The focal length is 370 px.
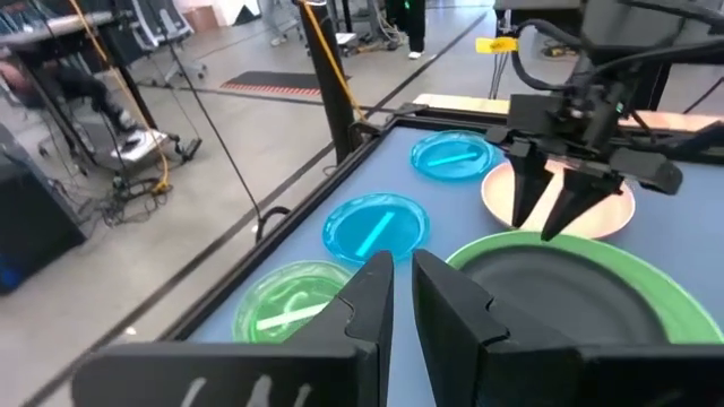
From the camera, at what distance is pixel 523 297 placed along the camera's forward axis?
15.54 inches

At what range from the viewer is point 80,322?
1.667m

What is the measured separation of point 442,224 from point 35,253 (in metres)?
2.378

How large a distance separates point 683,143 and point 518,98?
435 millimetres

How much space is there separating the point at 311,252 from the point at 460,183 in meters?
0.274

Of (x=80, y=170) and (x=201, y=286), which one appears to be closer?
(x=201, y=286)

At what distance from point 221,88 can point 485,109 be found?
12.943 feet

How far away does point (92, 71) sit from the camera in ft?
8.087

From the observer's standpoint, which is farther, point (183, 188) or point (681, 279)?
point (183, 188)

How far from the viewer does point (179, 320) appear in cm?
45.8

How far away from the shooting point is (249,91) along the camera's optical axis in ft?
12.699

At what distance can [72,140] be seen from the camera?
2.591 m

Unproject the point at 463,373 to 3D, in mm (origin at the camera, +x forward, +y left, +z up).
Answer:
(66, -18, -30)

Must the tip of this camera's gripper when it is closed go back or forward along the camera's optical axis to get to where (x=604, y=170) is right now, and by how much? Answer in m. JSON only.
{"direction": "forward", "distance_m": 0.197}

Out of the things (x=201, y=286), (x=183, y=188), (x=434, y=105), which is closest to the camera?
(x=434, y=105)

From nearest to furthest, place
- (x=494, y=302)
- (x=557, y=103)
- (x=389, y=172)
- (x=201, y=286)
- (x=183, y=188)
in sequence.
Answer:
(x=494, y=302)
(x=557, y=103)
(x=389, y=172)
(x=201, y=286)
(x=183, y=188)

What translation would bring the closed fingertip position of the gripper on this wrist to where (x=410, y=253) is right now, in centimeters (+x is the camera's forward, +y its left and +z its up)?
(39.0, -5.1, -4.4)

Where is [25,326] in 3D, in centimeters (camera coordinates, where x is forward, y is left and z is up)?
(169.5, 158.6, -55.5)

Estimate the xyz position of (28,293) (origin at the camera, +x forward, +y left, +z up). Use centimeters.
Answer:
(186.8, 173.2, -44.3)

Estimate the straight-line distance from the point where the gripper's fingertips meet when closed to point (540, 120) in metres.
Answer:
0.278

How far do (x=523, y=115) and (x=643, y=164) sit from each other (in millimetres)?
103

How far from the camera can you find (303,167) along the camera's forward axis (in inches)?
97.77

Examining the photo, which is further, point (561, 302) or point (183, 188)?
point (183, 188)

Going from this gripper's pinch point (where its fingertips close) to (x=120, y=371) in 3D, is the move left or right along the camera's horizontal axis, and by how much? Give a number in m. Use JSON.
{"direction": "left", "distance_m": 0.033}

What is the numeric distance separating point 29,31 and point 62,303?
1.563 meters

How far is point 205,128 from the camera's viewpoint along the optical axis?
3.259 meters

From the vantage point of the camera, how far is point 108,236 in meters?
2.168
